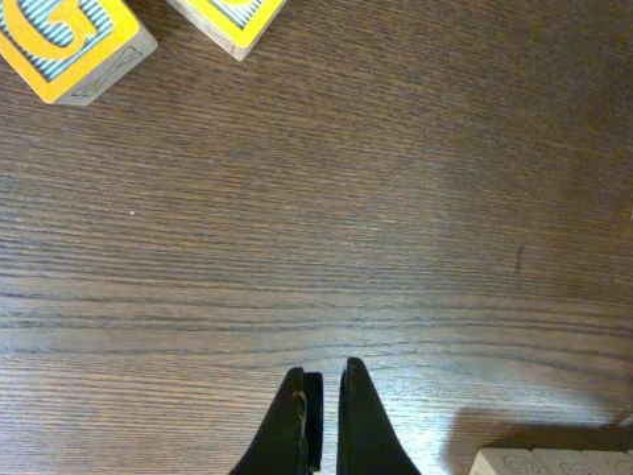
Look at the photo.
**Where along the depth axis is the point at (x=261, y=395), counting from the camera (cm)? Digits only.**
17.5

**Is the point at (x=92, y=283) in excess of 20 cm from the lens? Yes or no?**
no

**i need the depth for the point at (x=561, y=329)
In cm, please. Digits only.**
19.7

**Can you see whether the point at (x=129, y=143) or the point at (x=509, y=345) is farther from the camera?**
point at (x=509, y=345)

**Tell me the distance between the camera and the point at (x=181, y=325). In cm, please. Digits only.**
16.0

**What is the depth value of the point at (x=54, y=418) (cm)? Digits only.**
16.1

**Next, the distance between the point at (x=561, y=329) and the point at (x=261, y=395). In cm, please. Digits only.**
13.9

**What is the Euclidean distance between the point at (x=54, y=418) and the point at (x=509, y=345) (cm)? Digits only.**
19.1

